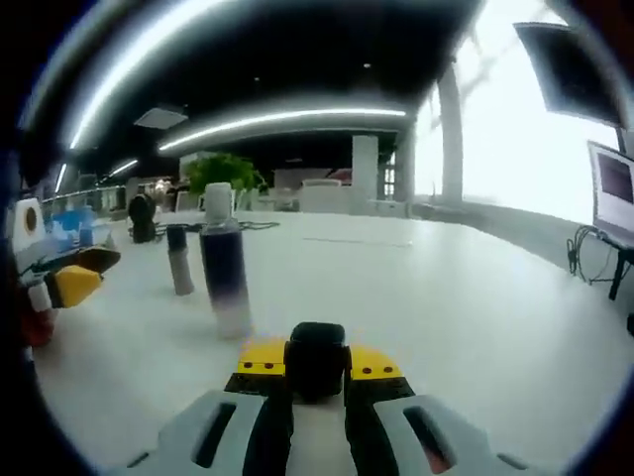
[INFO] point (x=427, y=86) camera depth (metres): 2.36
[INFO] point (x=400, y=250) camera depth (metres): 0.46
[INFO] point (x=233, y=184) camera depth (metres): 0.77
